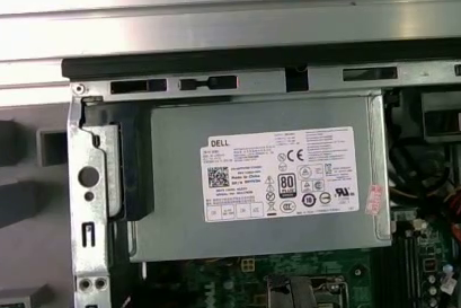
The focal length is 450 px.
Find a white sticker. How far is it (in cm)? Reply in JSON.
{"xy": [272, 174], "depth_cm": 22.2}
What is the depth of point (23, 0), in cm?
38.1
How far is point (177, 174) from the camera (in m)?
0.221
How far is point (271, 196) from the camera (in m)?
0.222
